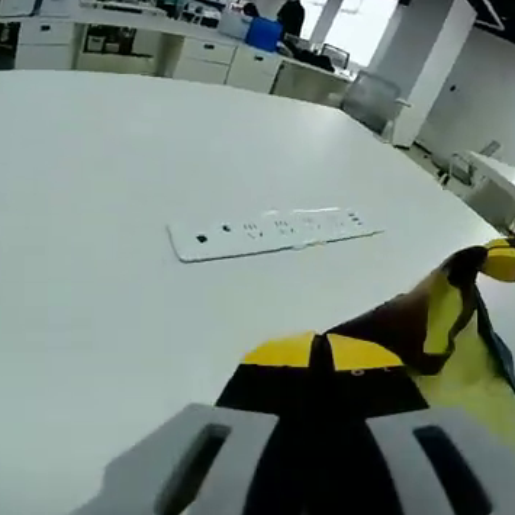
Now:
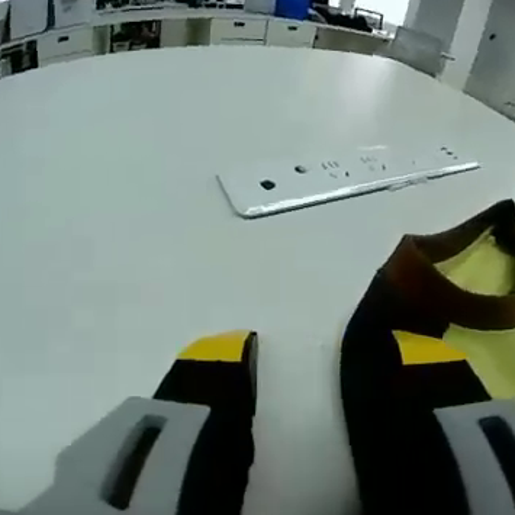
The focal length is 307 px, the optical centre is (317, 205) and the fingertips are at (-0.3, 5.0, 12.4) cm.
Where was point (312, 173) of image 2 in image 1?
[235, 232]
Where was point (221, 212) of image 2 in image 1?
[163, 254]
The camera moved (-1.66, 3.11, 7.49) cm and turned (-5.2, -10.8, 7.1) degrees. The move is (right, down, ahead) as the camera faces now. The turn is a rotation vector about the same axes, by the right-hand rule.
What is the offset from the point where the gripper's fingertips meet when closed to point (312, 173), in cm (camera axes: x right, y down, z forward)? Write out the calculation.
Match in image 1: (235, 232)
Lens distortion: small
Corrected for the turn = (235, 232) rotated by (5.2, 10.8, -7.1) degrees = (297, 210)
Disparity in y = 210 - 173 = 37 px
Pixels from centre = 210 - 205 = 5 px
Depth = (focal length * move down - pixels from centre * move ahead) / disparity = (307 * 3.11 - 5 * 7.49) / 37 = (954.77 - 37.45) / 37 = 917.32 / 37 = 24.8 cm
Right of the camera = (x - centre x) * depth / focal length = (312 - 317) * 24.8 / 307 = -0.4 cm
Down from the camera = (y - centre y) * depth / focal length = (173 - 205) * 24.8 / 307 = -2.6 cm
From the fingertips = (right, down, depth) - fingertips = (-0.4, -2.6, 24.8) - (-0.3, 5.0, 12.4) = (-0.1, -7.6, 12.4) cm
Is that point where the fingertips would close? no
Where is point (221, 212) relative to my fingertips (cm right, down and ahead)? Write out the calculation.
Match in image 1: (163, 254)
Lens distortion: too large to triangulate
Depth by eye ≈ 19.7 cm
Right of the camera ≈ -6.4 cm
Down from the camera ≈ 0.5 cm
From the fingertips = (right, down, depth) - fingertips = (-6.4, 0.5, 19.7) - (-0.3, 5.0, 12.4) = (-6.1, -4.5, 7.3) cm
Is that point where the fingertips would close? no
